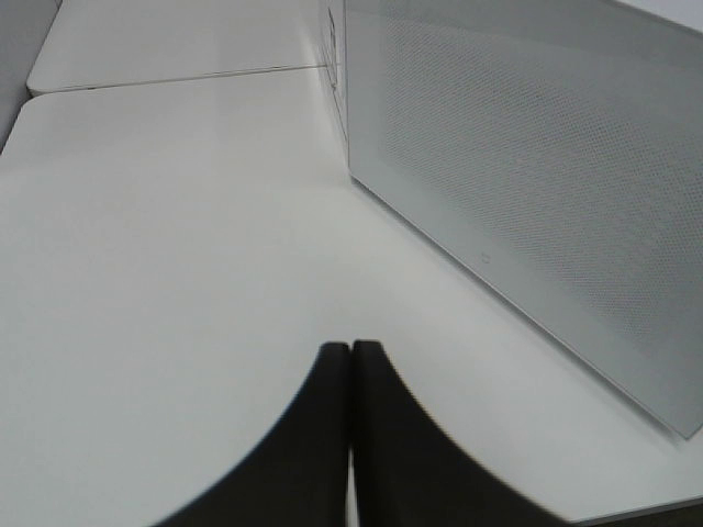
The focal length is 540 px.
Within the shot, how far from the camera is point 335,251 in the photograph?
1.535ft

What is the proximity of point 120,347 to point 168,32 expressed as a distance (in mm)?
493

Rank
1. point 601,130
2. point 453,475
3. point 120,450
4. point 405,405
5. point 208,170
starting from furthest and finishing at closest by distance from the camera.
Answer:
1. point 208,170
2. point 120,450
3. point 601,130
4. point 405,405
5. point 453,475

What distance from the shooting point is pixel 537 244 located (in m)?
0.360

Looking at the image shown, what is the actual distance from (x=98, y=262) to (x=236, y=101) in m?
0.254

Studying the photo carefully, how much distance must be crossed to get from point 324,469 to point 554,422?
335 mm

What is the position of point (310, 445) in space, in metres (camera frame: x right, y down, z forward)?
(-0.006, 0.029, 0.077)

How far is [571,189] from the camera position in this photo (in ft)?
1.036

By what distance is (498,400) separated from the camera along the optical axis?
373mm

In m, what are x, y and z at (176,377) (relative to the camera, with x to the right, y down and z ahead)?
(-0.125, 0.099, 0.392)

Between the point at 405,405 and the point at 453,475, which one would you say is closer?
the point at 453,475

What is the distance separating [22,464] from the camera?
0.353 meters

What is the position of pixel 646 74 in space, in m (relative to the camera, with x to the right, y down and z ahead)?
(0.137, -0.076, 0.252)

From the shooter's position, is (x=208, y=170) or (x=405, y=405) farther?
(x=208, y=170)

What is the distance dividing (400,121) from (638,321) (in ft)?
0.707

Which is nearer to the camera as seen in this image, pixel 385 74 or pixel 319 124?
pixel 385 74

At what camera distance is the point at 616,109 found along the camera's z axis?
0.890 ft

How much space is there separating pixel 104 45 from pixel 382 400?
76.3 cm

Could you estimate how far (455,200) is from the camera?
1.346 feet

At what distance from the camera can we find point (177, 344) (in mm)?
410

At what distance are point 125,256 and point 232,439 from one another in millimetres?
199

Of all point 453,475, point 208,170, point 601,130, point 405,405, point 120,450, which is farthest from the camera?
point 208,170

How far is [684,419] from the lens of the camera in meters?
0.330
